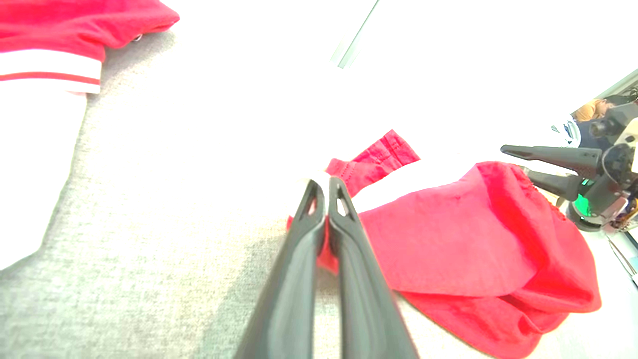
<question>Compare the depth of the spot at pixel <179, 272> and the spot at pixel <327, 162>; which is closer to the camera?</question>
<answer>the spot at pixel <179, 272></answer>
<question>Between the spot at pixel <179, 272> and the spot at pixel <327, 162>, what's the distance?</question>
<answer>116mm</answer>
